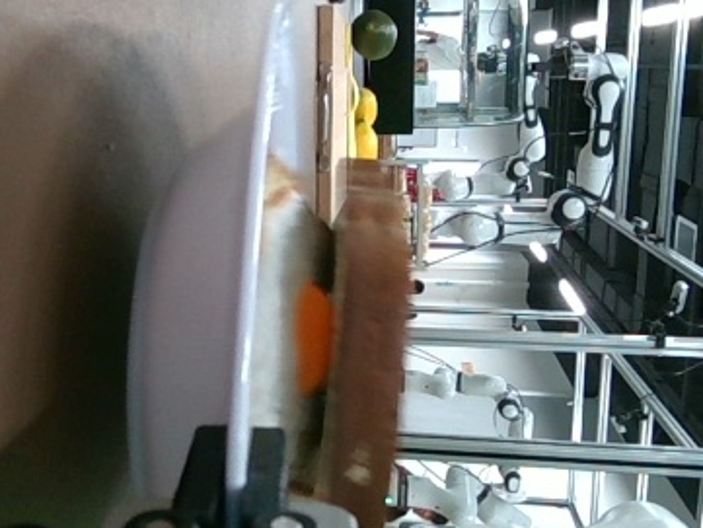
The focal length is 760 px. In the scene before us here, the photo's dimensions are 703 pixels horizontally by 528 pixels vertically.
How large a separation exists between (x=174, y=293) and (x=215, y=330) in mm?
15

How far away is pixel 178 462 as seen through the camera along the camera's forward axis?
0.169m

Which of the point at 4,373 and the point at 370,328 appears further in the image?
the point at 370,328

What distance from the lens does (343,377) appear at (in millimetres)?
199

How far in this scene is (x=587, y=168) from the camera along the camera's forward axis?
249.7 cm

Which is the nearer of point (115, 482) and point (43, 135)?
point (43, 135)

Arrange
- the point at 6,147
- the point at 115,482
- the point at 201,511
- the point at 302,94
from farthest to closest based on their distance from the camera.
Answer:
the point at 302,94 → the point at 115,482 → the point at 6,147 → the point at 201,511

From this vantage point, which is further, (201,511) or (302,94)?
(302,94)

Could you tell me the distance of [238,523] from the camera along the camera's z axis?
13.1cm

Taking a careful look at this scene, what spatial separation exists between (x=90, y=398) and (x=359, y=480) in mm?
76

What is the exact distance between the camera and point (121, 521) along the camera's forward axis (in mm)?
227

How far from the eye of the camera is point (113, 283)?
21.7cm

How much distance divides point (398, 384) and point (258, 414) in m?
0.038

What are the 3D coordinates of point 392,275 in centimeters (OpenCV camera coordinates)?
(1.1, 0.3, 21.2)

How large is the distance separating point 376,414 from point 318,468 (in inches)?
0.81

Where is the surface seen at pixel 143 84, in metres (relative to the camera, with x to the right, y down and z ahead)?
(-0.067, -0.058, 0.236)

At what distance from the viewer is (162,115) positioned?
0.259 m

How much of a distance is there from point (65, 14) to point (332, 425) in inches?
4.85

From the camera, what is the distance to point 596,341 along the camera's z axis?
6.632 feet

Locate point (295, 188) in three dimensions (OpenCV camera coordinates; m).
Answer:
(-0.017, -0.023, 0.222)

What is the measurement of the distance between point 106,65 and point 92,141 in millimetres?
24

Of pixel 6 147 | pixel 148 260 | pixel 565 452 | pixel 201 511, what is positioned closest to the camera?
pixel 201 511

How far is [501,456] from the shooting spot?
1393 millimetres
